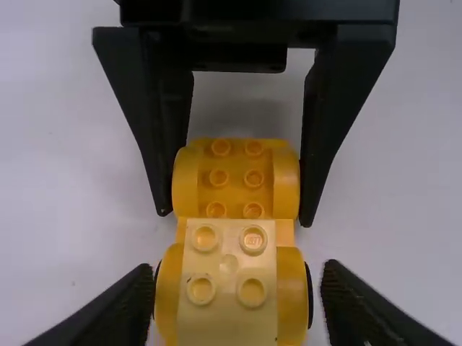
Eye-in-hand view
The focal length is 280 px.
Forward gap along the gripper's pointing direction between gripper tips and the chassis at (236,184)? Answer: 4.4 centimeters
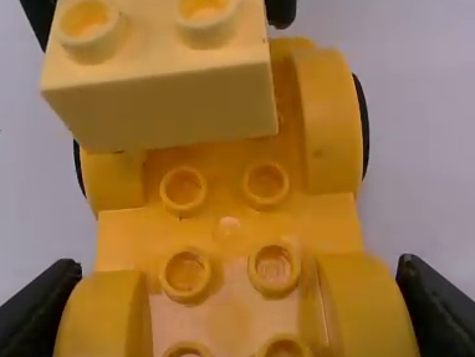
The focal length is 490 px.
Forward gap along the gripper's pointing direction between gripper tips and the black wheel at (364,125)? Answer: 2.1 centimeters
